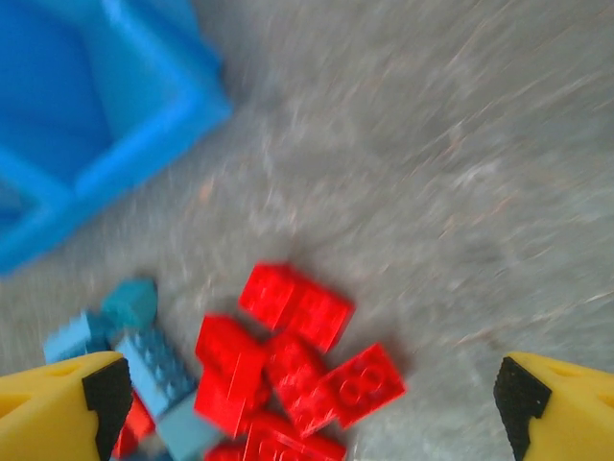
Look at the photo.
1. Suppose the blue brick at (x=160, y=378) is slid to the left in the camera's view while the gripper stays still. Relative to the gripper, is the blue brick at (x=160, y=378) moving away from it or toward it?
Away from it
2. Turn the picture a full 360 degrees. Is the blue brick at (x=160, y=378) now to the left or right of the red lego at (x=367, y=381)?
Left
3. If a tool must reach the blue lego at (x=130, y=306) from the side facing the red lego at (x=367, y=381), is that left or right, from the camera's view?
Right
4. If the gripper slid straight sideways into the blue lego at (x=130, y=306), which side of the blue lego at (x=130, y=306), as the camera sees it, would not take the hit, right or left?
Left
